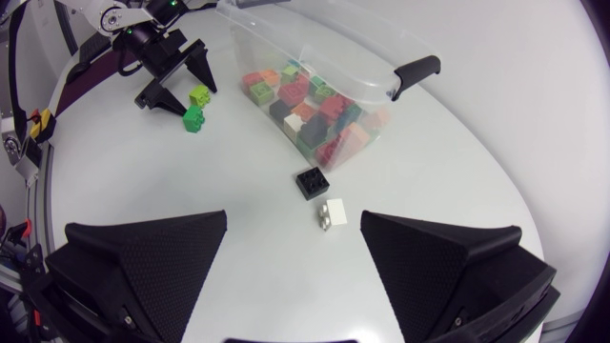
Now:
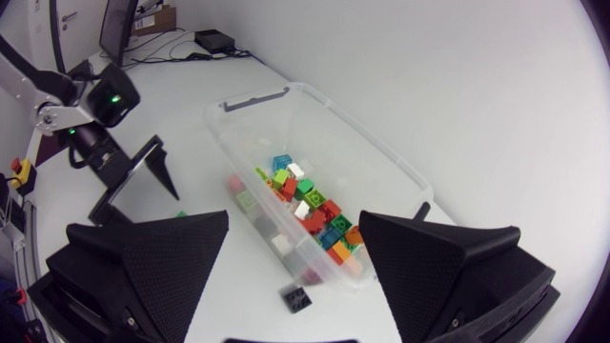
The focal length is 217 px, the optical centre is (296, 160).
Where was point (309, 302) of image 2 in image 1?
[325, 184]
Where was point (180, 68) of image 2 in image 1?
[195, 16]
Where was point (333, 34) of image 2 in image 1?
out of view
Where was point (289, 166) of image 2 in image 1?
[301, 64]
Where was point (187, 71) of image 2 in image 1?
[201, 17]
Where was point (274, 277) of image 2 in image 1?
[288, 162]
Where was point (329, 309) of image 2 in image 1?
[348, 198]
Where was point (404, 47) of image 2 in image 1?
out of view
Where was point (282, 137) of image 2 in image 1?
[294, 40]
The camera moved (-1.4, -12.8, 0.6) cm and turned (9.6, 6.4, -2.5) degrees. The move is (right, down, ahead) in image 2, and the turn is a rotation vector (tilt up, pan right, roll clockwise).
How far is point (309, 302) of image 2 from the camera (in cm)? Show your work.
Match in image 1: (325, 184)
Lens distortion: too large to triangulate
Estimated depth ≈ 26.1 cm
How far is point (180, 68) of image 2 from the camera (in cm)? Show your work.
Match in image 1: (195, 16)
Lens distortion: too large to triangulate
Estimated depth ≈ 68.5 cm
